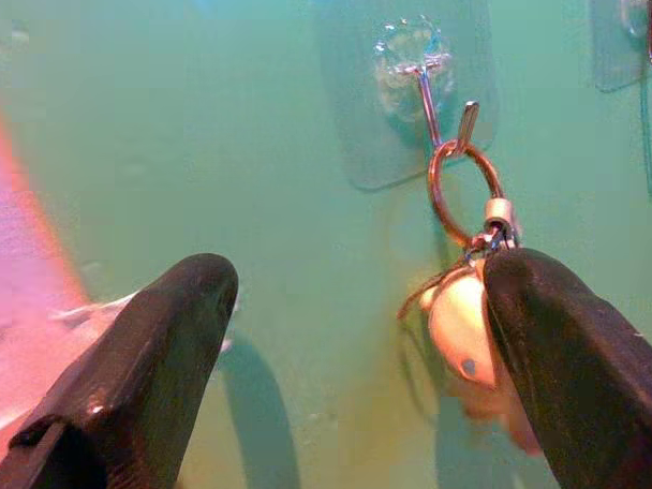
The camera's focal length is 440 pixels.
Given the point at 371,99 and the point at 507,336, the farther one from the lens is the point at 371,99.
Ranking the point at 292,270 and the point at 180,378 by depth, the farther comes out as the point at 292,270.
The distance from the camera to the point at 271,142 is 0.130 m.
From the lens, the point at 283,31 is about 0.129 m away.
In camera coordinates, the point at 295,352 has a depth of 0.145 m.
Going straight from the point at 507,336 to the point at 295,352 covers 0.074 m.
